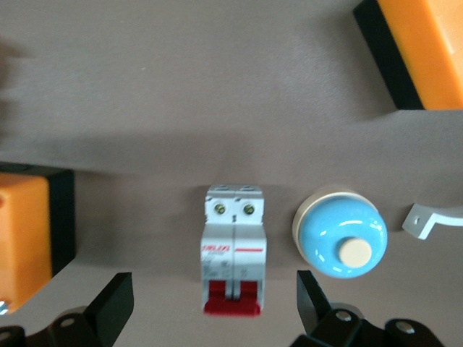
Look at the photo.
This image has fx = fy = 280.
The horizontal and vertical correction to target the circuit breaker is 1.1 cm to the right and 1.9 cm up.
